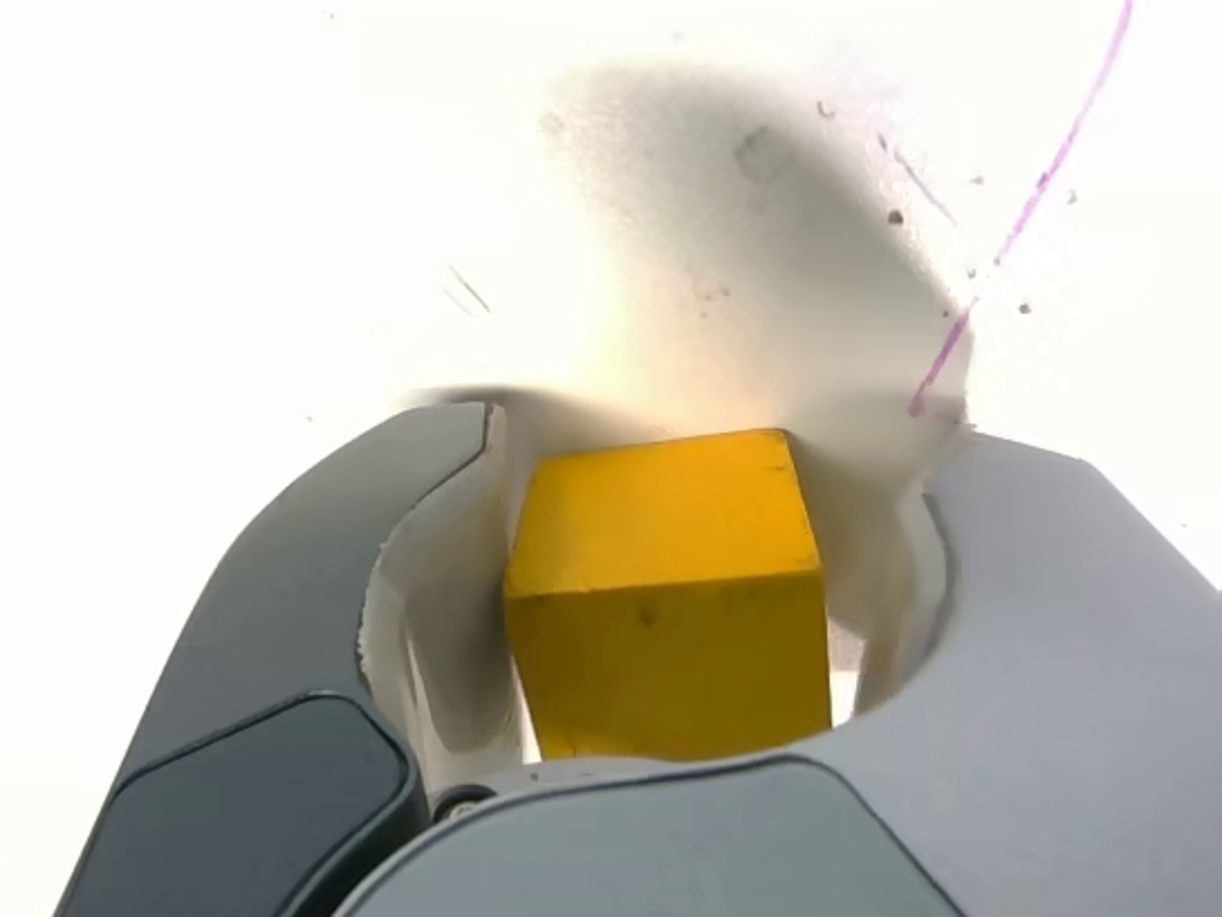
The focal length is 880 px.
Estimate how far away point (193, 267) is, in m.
0.134
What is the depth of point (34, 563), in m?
0.172
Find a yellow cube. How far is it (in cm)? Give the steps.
Position in the image: (671, 597)
Endpoints: (505, 620), (823, 583)
Apparent span = sqrt((823 - 505)^2 + (620 - 583)^2) = 320 px
True span ≈ 3.8 cm
Distance from the camera = focal length * true span / apparent span = 880 * 3.8 / 320 = 10.4 cm
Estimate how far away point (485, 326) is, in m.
0.130
